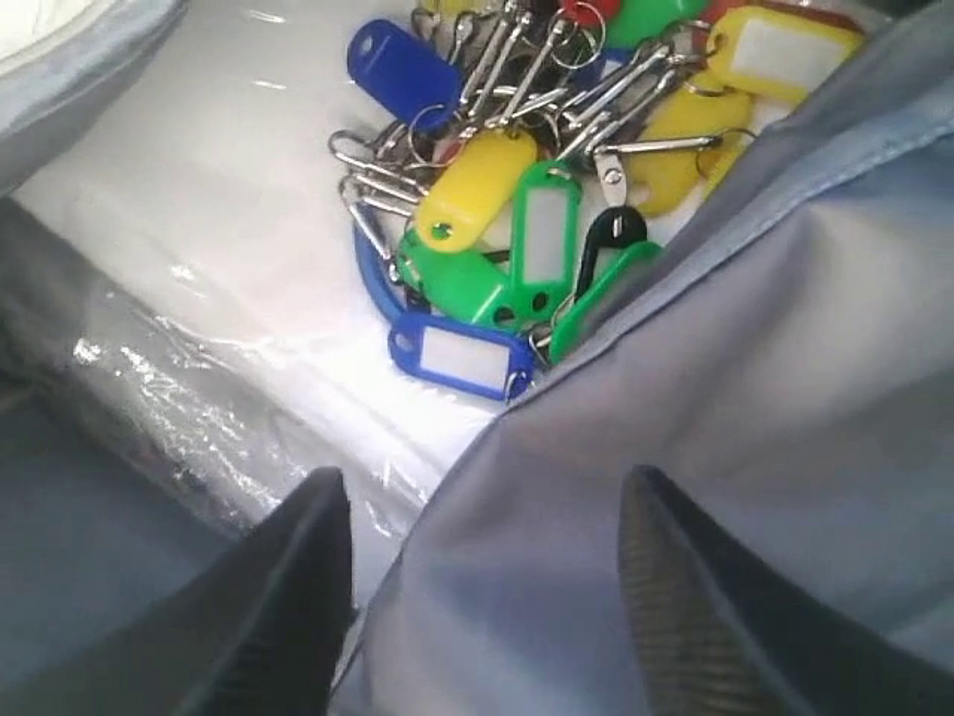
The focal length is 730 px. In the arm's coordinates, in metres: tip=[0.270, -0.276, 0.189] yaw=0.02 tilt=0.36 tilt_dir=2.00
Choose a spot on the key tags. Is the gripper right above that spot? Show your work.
Key tags: at (547, 236)
Where the gripper would land: (522, 437)
Offset right in the image ~ 0.004 m
Offset up in the image ~ 0.055 m
Image right, in the arm's axes = (cos(yaw), sin(yaw)) = (cos(0.02), sin(0.02)) = (1.000, 0.020)
Image up, in the arm's axes = (-sin(yaw), cos(yaw)) = (-0.020, 1.000)
Move = offset right * image right + offset up * image up = 0.004 * (1.000, 0.020) + 0.055 * (-0.020, 1.000) = (0.003, 0.055) m
New position = tip + move = (0.270, -0.276) + (0.003, 0.055) = (0.273, -0.221) m
Distance to move = sqrt(0.003**2 + 0.055**2) = 0.055 m
Lined up (within 0.02 m)? 0.055 >= 0.02, so no
